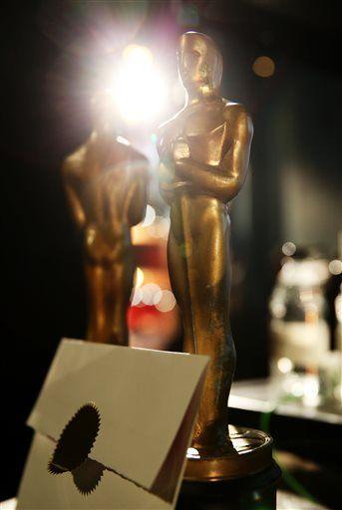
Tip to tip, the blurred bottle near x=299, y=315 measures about 0.18 metres.
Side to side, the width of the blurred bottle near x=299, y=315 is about 0.08 metres.
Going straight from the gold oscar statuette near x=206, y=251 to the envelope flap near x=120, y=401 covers 0.12 metres.
